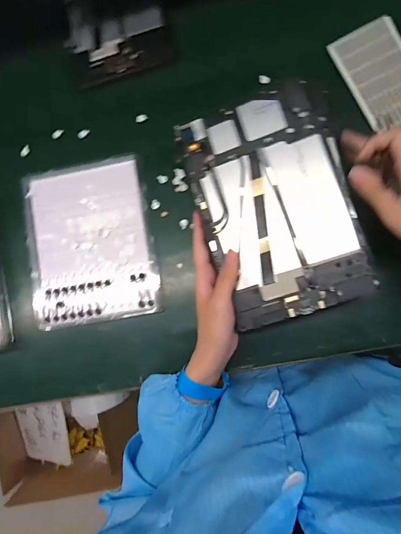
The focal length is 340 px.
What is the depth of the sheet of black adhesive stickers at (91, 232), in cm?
46.0
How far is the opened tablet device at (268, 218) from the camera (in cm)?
35.8
